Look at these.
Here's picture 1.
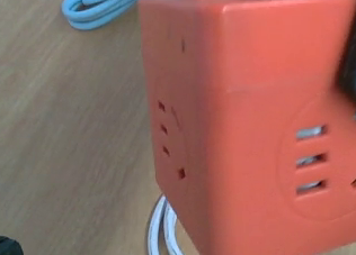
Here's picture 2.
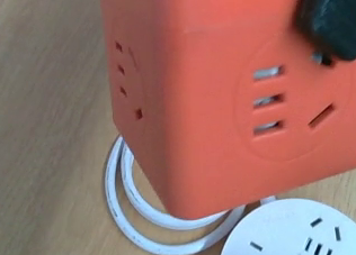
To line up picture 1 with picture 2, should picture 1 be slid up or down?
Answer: Up
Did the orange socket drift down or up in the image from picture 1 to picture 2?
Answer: Up
